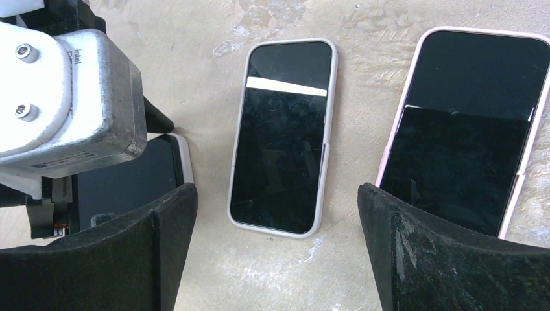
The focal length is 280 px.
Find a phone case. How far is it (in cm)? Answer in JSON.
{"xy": [266, 230], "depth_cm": 21.0}
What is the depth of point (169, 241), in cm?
11.2
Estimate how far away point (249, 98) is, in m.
0.229
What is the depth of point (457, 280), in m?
0.067
